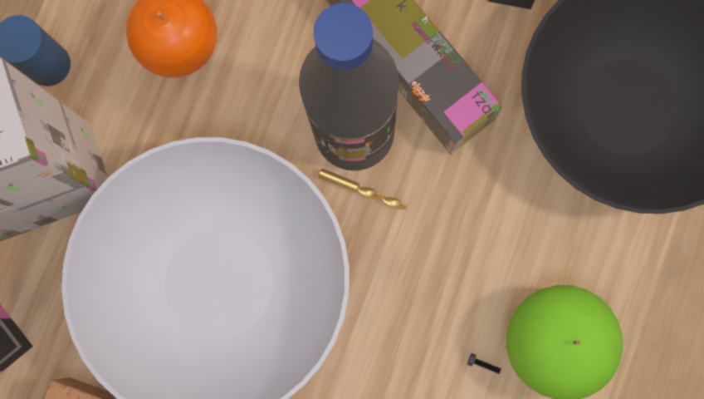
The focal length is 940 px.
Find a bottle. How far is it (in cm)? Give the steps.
Location: (349, 90)
Opposite edges: (299, 87), (398, 87)
Apparent size = 398 - 299 = 99 px
Real size ~ 5.8 cm
Distance = focal length * real size / apparent size = 940 * 5.8 / 99 = 55.1 cm
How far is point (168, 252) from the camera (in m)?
0.686
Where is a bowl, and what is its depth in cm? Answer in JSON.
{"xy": [621, 100], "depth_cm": 69.4}
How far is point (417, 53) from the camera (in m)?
0.665
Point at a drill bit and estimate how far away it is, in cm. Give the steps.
Location: (362, 190)
Opposite edges: (319, 172), (405, 207)
Apparent size = sqrt((405 - 319)**2 + (207 - 172)**2) = 93 px
Real size ~ 6.8 cm
Distance = focal length * real size / apparent size = 940 * 6.8 / 93 = 68.7 cm
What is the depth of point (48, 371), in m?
0.681
